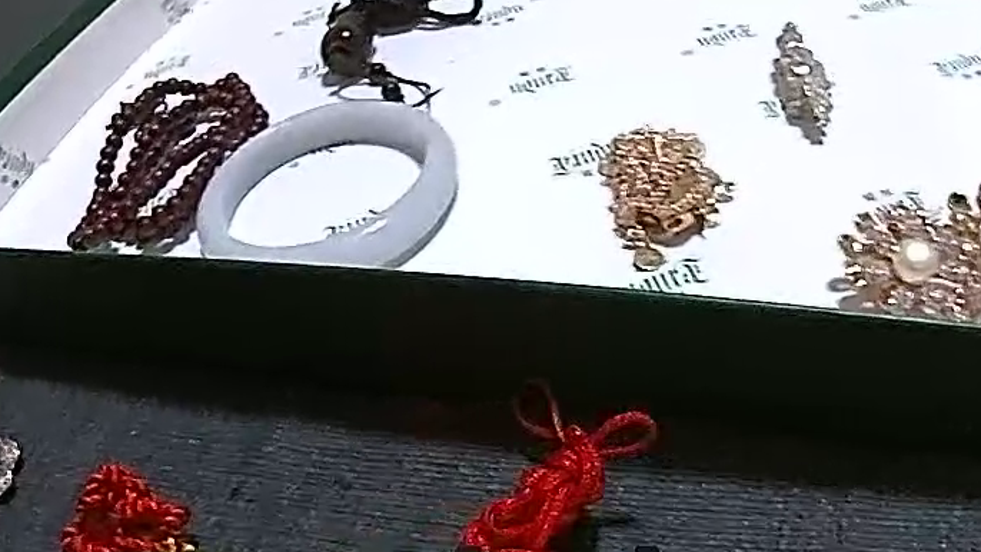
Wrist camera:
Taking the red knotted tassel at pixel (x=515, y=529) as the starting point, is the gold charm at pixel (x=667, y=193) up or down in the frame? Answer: up
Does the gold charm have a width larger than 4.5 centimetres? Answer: no
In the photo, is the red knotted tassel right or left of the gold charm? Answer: left
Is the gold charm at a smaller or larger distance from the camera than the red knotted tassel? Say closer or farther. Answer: farther
